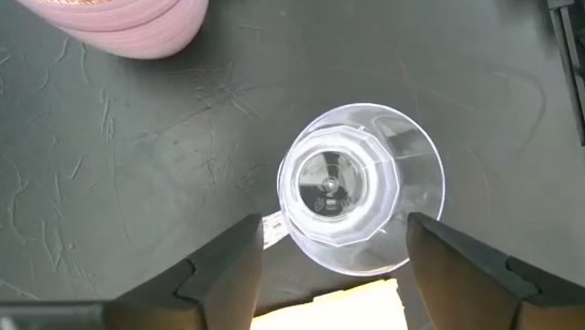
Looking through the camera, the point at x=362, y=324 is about 21.4 centimeters away.
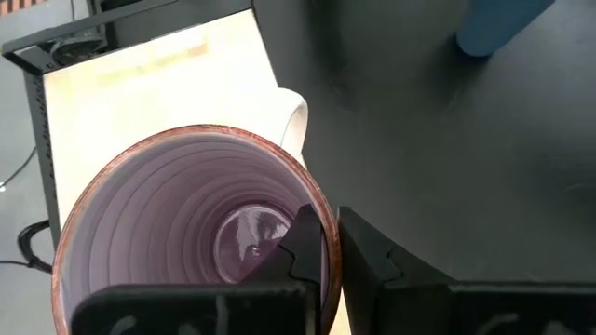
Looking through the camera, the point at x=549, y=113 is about 38.0 centimeters away.
